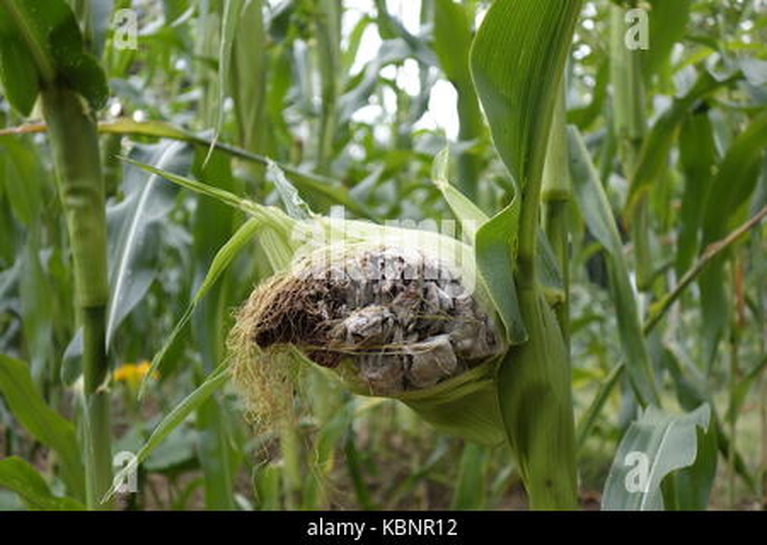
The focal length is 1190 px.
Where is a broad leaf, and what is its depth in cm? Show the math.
Position in the image: (651, 458)
Edges: (609, 510), (701, 406)
Size in pixels = sqrt((701 - 609)**2 + (510 - 406)**2) = 139 px
Real size ~ 11.0 cm
Distance = focal length * real size / size in pixels = 1190 * 11.0 / 139 = 94.2 cm
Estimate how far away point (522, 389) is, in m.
0.83
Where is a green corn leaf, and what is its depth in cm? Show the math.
Position in the image: (617, 266)
Edges: (573, 126), (648, 402)
Size in pixels = sqrt((648 - 573)**2 + (402 - 126)**2) = 286 px
Real size ~ 24.9 cm
Distance = focal length * real size / size in pixels = 1190 * 24.9 / 286 = 103.6 cm
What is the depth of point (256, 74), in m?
1.30
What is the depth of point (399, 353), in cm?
76.8
